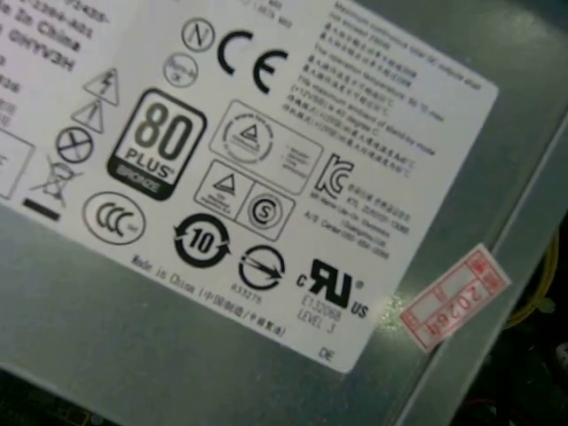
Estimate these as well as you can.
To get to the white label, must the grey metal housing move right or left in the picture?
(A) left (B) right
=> (B)
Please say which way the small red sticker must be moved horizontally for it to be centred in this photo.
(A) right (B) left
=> (B)
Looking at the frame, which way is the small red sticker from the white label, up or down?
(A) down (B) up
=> (A)
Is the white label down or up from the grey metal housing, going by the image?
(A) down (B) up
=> (B)
